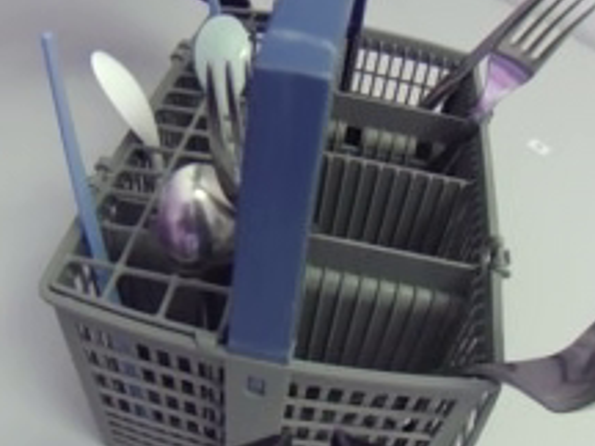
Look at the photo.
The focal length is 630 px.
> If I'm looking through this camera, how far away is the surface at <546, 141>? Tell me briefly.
Roughly 49.9 cm from the viewpoint.
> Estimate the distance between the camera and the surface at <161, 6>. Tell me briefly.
Somewhere near 60.5 cm.
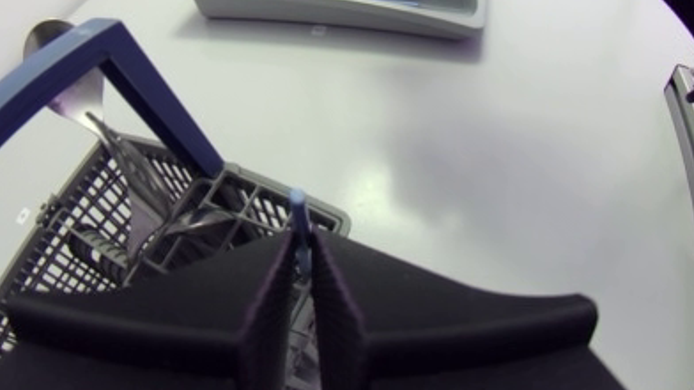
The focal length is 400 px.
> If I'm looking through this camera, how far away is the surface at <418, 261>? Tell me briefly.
Roughly 27.0 cm from the viewpoint.
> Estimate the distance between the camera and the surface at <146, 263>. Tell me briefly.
Somewhere near 14.8 cm.
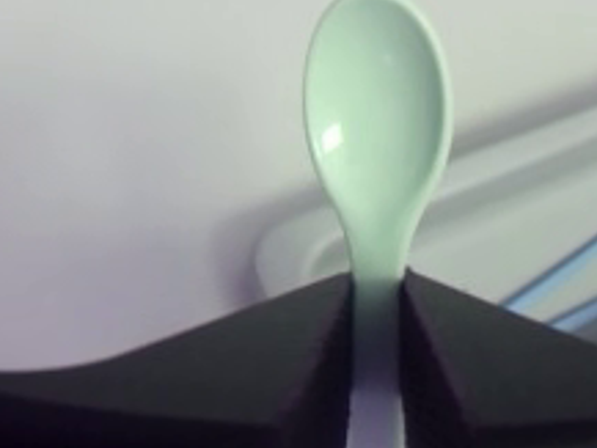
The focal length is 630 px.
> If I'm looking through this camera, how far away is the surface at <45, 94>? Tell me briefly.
Roughly 21.5 cm from the viewpoint.
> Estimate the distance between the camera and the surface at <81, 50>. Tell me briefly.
Somewhere near 22.1 cm.
